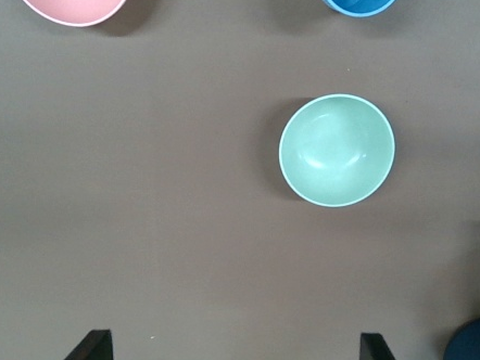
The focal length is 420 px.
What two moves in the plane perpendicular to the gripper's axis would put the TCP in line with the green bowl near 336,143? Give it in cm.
right: 10.2 cm and up: 7.4 cm
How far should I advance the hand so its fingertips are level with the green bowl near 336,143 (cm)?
38.5 cm
